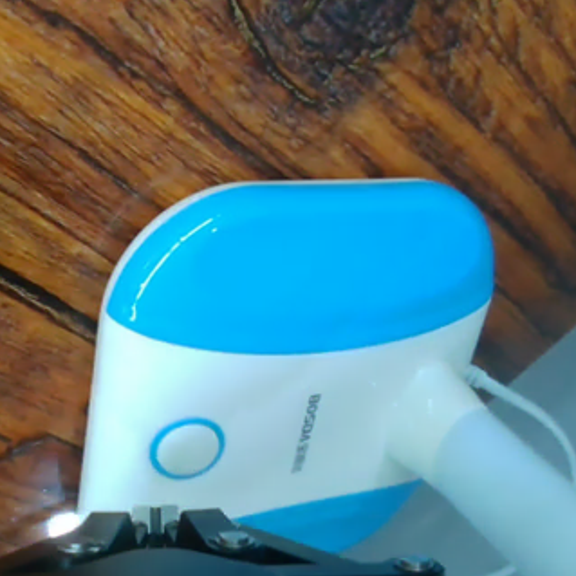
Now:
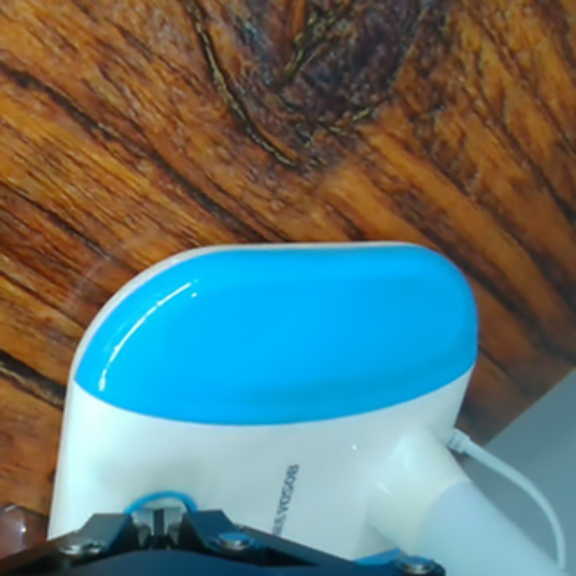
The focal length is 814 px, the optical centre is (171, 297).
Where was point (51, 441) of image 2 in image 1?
[84, 374]
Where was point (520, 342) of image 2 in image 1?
[538, 281]
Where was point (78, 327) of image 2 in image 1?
[108, 263]
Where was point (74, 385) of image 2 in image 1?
[106, 317]
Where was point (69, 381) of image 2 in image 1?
[101, 314]
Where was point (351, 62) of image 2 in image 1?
[367, 0]
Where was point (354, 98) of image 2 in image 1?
[371, 36]
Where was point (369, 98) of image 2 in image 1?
[385, 36]
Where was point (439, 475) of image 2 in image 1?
[457, 405]
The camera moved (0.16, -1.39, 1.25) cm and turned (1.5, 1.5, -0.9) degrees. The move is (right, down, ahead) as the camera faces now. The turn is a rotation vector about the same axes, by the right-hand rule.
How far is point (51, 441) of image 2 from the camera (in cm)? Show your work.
Match in image 1: (84, 374)
Lens distortion: small
Corrected for the turn = (84, 374) rotated by (-1.5, -1.5, 0.9) degrees = (61, 394)
Parallax in y = 394 - 441 = -47 px
Pixels from centre = 394 - 297 = 97 px
Depth = (focal length * move down - pixels from centre * move ahead) / parallax = (814 * (-1.39) - 97 * 1.25) / (-47) = (-1131.46 - 121.25) / (-47) = -1252.71 / (-47) = 26.7 cm
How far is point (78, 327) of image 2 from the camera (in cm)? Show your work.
Match in image 1: (108, 263)
Lens distortion: small
Corrected for the turn = (108, 263) rotated by (-1.5, -1.5, 0.9) degrees = (87, 283)
Parallax in y = 283 - 327 = -44 px
Pixels from centre = 283 - 297 = -14 px
Depth = (focal length * move down - pixels from centre * move ahead) / parallax = (814 * (-1.39) - (-14) * 1.25) / (-44) = (-1131.46 - (-17.5)) / (-44) = -1113.96 / (-44) = 25.3 cm
